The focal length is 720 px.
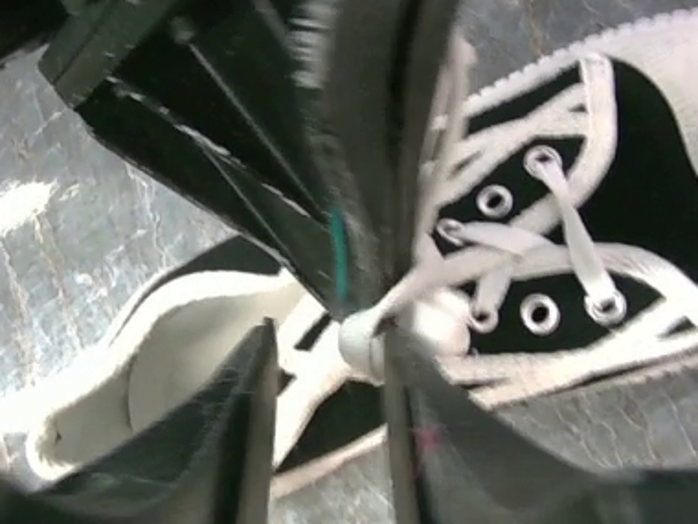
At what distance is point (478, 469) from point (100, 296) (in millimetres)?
255

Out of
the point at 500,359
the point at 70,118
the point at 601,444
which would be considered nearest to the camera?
the point at 500,359

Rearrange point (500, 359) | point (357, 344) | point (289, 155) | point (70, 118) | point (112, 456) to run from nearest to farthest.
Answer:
point (112, 456)
point (289, 155)
point (357, 344)
point (500, 359)
point (70, 118)

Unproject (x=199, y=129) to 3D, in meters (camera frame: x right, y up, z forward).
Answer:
(-0.026, 0.023, 0.124)

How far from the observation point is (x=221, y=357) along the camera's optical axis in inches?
9.11

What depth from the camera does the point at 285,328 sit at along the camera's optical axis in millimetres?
185

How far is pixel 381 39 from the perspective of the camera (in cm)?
9.6

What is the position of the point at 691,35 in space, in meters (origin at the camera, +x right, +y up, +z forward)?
(0.084, 0.055, 0.174)

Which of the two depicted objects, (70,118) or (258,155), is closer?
(258,155)

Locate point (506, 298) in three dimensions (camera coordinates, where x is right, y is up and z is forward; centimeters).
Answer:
(3.8, -0.9, 17.7)

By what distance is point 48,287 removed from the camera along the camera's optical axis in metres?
0.32

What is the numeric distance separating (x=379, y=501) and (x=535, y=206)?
11.8cm

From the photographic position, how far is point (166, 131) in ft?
0.45

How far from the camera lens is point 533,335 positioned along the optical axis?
0.17m

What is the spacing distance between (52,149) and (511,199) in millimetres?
228

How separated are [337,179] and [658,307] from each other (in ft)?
0.30

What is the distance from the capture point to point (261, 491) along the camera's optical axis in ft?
0.36

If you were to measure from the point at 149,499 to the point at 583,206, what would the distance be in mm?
139

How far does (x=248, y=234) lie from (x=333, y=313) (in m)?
0.03

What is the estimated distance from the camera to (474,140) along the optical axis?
19.4 cm

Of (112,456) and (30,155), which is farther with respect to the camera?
(30,155)

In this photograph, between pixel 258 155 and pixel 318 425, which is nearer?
pixel 258 155

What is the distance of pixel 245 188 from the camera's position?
0.14 m
